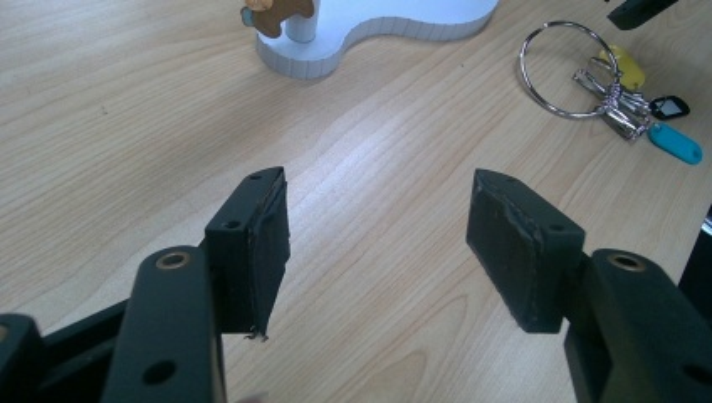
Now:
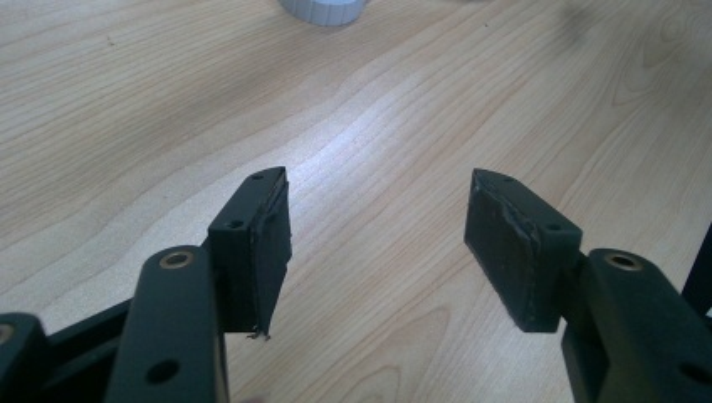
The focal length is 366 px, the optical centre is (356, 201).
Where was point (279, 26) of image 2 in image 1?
[261, 82]
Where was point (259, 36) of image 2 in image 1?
[242, 94]
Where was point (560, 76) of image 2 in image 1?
[536, 110]
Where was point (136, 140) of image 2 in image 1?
[127, 203]
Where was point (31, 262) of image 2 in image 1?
hidden
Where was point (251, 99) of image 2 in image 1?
[234, 157]
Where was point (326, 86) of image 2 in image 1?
[306, 138]
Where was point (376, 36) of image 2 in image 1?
[355, 85]
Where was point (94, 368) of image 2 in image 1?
on the gripper
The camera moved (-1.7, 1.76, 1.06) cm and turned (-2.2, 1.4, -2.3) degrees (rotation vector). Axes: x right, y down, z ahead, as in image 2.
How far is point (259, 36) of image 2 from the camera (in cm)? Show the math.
Same point in image 1: (242, 94)
Lens distortion: small
Corrected for the turn = (242, 94) rotated by (2.2, -1.4, 2.3) degrees = (235, 73)
Shift in y = 73 - 36 = 37 px
Pixels from centre = 73 - 201 = -128 px
Depth = (focal length * move down - pixels from centre * move ahead) / shift = (366 * 1.76 - (-128) * 1.06) / 37 = (644.16 - (-135.68)) / 37 = 779.84 / 37 = 21.1 cm
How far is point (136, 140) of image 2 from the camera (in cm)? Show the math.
Same point in image 1: (127, 203)
Lens distortion: small
Corrected for the turn = (127, 203) rotated by (2.2, -1.4, 2.3) degrees = (115, 179)
Shift in y = 179 - 140 = 39 px
Pixels from centre = 179 - 201 = -22 px
Depth = (focal length * move down - pixels from centre * move ahead) / shift = (366 * 1.76 - (-22) * 1.06) / 39 = (644.16 - (-23.32)) / 39 = 667.48 / 39 = 17.1 cm
